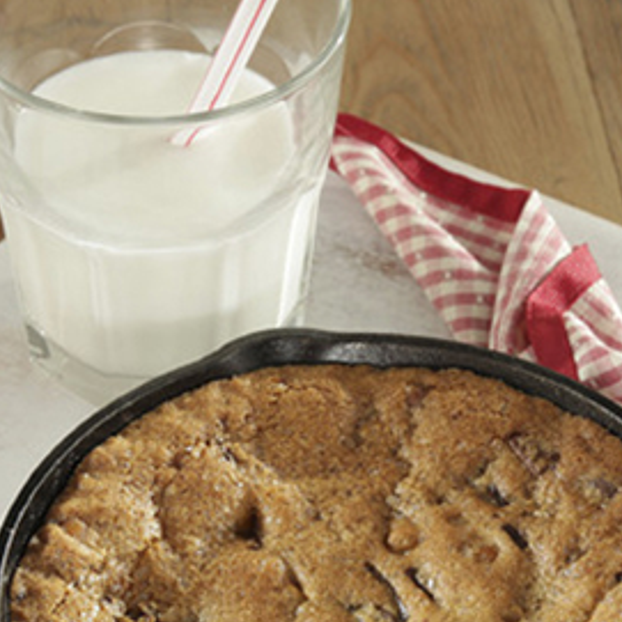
Next, the distance between the baked cookie crust @ [368, 620] and the milk @ [152, 216].
a) 11.1 centimetres
b) 6.6 centimetres
c) 18.6 centimetres
a) 11.1 centimetres
Determine the physical width of the milk @ [152, 216].
a) 7.5 centimetres
b) 11.4 centimetres
a) 7.5 centimetres
